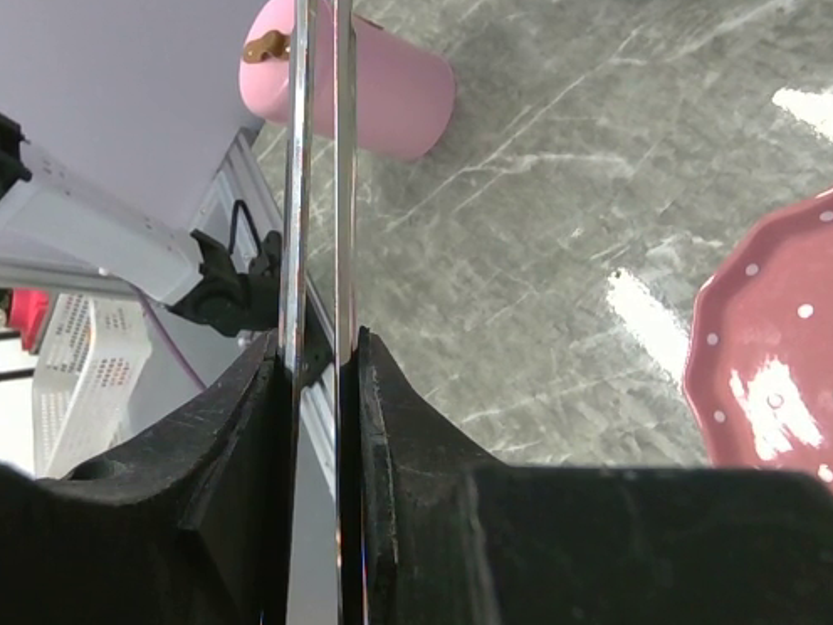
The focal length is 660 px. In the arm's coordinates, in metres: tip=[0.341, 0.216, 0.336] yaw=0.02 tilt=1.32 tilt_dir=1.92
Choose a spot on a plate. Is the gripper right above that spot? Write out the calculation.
Plate: at (776, 368)
Going straight down, the gripper lands at: (819, 406)
Error right in the picture ≈ -0.017 m
Error up in the picture ≈ 0.021 m
Picture right, in the arm's axes = (cos(yaw), sin(yaw)) = (cos(0.02), sin(0.02)) = (1.000, 0.020)
Picture up, in the arm's axes = (-sin(yaw), cos(yaw)) = (-0.020, 1.000)
Move = error right × picture right + error up × picture up = -0.017 × (1.000, 0.020) + 0.021 × (-0.020, 1.000) = (-0.017, 0.021) m
New position = tip + move = (0.341, 0.216) + (-0.017, 0.021) = (0.324, 0.237) m
Distance to move = √((-0.017)² + 0.021²) = 0.027 m
Lined up (within 0.02 m)? 0.027 ≥ 0.02, so no
